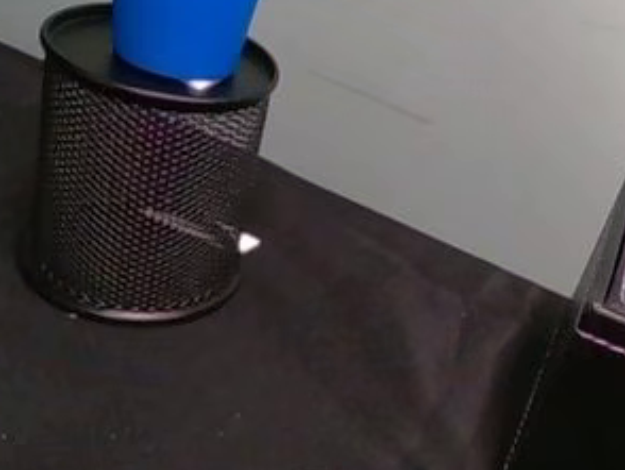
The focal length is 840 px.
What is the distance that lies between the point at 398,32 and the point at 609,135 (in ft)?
0.630

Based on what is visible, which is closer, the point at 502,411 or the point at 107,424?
the point at 107,424

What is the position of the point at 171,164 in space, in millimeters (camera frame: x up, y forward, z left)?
(24, 298, 47)

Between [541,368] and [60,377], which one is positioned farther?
[541,368]

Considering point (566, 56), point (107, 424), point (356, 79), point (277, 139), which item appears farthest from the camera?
point (277, 139)

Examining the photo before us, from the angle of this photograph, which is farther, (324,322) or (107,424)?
(324,322)

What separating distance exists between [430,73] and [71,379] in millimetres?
463

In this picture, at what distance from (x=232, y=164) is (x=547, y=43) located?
402mm

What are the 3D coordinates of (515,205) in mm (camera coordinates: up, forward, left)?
(25, 699, -173)

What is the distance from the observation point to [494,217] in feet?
2.342

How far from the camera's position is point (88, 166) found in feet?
0.995

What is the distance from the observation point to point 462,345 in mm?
367

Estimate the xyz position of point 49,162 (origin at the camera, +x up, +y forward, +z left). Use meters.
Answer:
(0.026, 0.315, 0.092)

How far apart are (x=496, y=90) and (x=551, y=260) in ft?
0.510

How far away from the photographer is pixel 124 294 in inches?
12.93

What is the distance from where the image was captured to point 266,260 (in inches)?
15.36

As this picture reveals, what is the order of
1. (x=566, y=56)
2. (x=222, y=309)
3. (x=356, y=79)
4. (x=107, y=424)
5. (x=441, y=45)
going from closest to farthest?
1. (x=107, y=424)
2. (x=222, y=309)
3. (x=566, y=56)
4. (x=441, y=45)
5. (x=356, y=79)

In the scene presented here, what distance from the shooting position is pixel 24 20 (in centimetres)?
87.5

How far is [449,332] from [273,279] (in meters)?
0.082

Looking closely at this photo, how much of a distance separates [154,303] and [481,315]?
151 millimetres

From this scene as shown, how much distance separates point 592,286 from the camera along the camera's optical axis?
0.255 meters

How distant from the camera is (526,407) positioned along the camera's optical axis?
1.111ft

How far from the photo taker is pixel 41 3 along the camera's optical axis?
85.6 cm
